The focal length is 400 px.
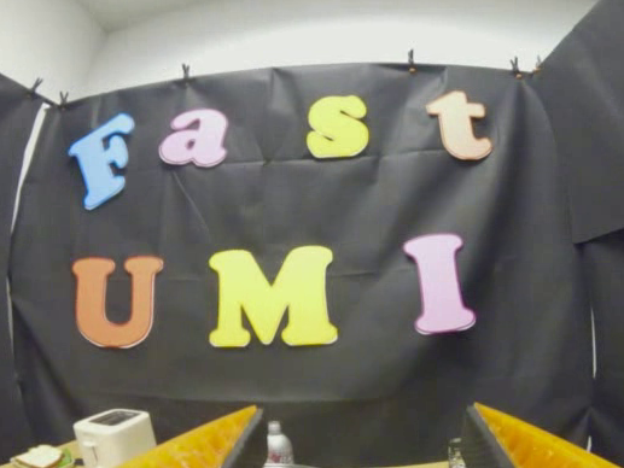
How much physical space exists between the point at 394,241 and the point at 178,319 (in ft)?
2.194

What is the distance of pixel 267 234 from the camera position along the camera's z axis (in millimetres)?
1123

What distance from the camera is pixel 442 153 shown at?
3.716 ft

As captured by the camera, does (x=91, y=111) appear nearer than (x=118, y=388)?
No

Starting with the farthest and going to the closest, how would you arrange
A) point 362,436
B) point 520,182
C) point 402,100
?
point 402,100
point 520,182
point 362,436

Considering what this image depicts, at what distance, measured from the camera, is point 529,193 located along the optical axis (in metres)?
1.022

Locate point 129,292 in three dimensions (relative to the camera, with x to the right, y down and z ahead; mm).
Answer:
(-562, 189, 1078)

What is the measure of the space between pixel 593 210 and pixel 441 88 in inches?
27.99

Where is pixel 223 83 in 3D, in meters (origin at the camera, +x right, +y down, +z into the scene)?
(-0.348, -0.648, 1.349)

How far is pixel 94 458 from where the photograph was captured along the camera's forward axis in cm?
60.7

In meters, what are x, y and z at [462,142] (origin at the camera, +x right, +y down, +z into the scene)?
(0.466, -0.335, 1.128)

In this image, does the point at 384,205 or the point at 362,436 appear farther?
the point at 384,205

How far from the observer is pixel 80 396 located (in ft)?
3.088

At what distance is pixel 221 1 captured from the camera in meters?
2.422

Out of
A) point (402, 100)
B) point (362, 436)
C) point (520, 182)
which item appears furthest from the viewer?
point (402, 100)

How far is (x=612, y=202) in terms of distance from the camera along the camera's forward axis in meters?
0.772

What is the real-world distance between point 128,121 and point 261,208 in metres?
0.708

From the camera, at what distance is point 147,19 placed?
2554 mm

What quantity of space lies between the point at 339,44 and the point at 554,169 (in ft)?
5.027

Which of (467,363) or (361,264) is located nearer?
(467,363)

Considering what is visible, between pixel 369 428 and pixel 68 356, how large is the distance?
37.72 inches

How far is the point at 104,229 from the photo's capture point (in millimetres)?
1158

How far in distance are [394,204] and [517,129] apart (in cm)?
52.4
